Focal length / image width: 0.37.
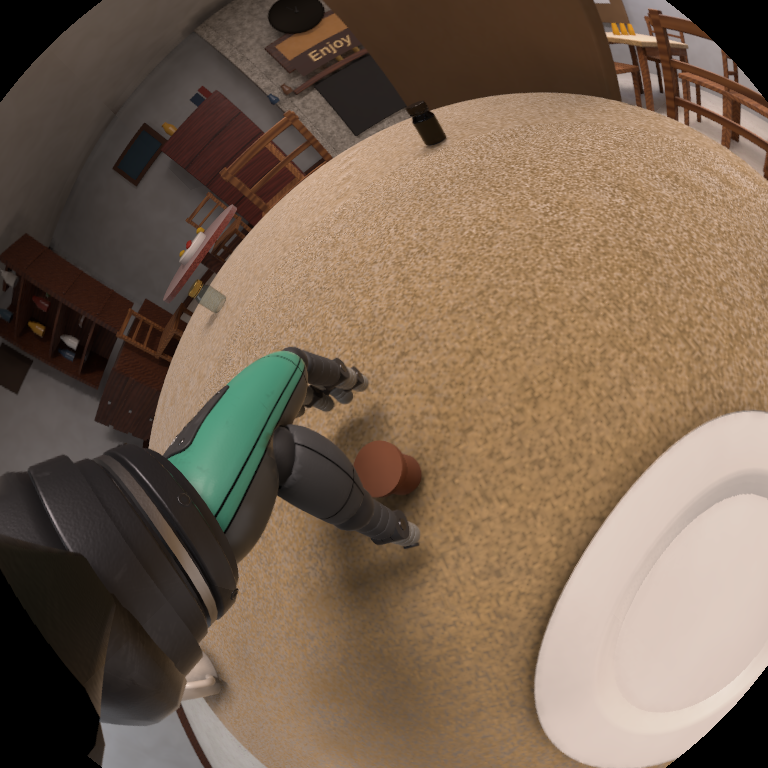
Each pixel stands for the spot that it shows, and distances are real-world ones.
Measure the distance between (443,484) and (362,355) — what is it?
14.6cm

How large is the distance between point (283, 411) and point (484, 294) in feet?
0.653

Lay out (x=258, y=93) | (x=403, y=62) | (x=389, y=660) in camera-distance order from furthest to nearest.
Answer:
(x=258, y=93) > (x=403, y=62) > (x=389, y=660)

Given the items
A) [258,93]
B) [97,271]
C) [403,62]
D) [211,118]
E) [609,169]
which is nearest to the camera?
[609,169]

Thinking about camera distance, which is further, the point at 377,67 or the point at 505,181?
the point at 377,67

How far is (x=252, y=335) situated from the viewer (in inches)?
16.91

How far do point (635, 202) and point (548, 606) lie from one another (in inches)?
14.24

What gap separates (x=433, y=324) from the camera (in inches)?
9.70

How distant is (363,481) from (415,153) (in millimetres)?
564

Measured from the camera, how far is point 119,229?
2659mm

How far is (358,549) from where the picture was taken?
0.200 meters

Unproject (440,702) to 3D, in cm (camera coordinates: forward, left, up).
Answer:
(11.2, -4.1, -23.1)

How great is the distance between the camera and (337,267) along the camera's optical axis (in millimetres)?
369

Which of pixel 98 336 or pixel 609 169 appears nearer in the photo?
pixel 609 169

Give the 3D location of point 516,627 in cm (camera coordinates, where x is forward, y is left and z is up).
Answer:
(12.1, -8.4, -15.4)

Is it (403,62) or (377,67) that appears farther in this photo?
(377,67)

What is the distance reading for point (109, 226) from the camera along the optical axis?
99.10 inches

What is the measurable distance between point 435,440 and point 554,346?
112mm

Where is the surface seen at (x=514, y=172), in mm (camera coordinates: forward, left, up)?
(270, -167, 270)

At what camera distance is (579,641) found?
87mm

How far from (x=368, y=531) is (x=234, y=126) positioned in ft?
13.516

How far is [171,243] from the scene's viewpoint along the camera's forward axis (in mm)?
3326

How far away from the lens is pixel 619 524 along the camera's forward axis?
0.347 ft
